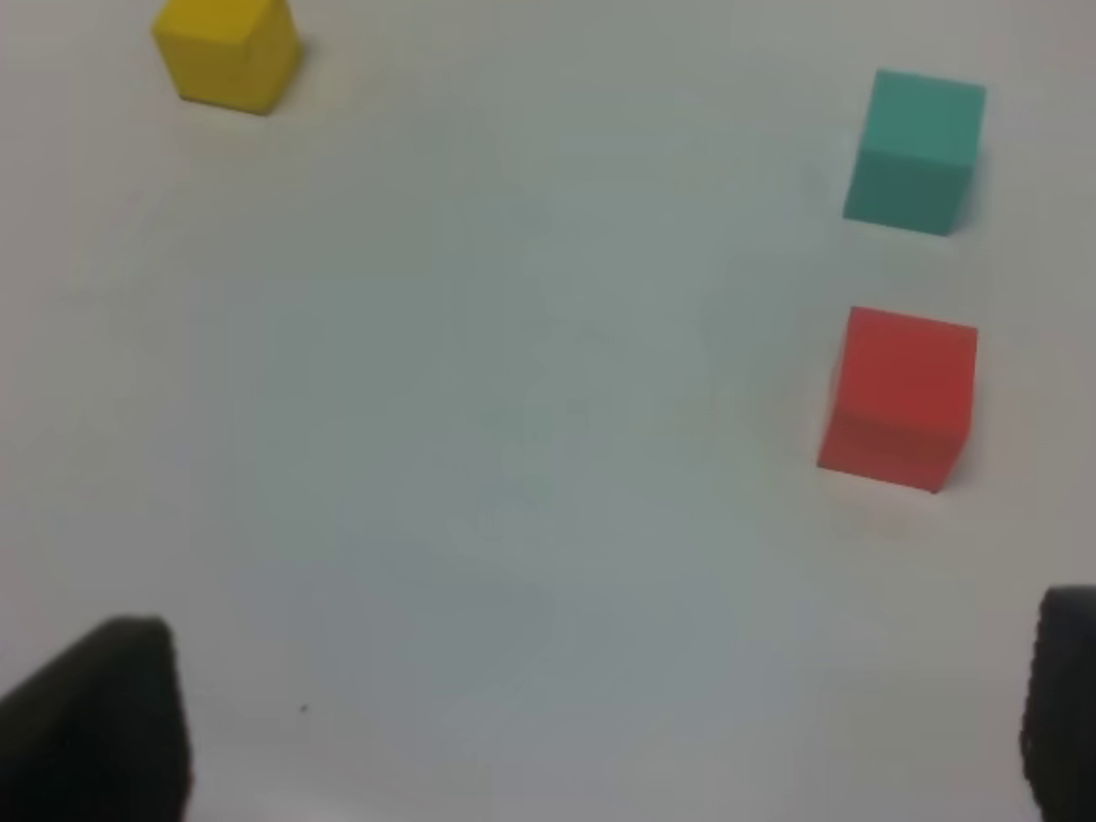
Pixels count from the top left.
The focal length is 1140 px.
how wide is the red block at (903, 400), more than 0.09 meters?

no

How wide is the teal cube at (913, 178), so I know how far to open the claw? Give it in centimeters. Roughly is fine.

Side to side, the width of the teal cube at (913, 178) is about 4 centimeters.

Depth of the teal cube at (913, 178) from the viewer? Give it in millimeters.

The teal cube at (913, 178) is at a depth of 413 millimeters.

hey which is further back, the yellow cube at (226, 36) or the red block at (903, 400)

Between the red block at (903, 400) and the yellow cube at (226, 36), the one that lies farther from the camera is the yellow cube.

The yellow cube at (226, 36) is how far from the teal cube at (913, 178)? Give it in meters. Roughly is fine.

In the real scene, the teal cube at (913, 178) and the yellow cube at (226, 36) are separated by 0.27 meters, point to point.

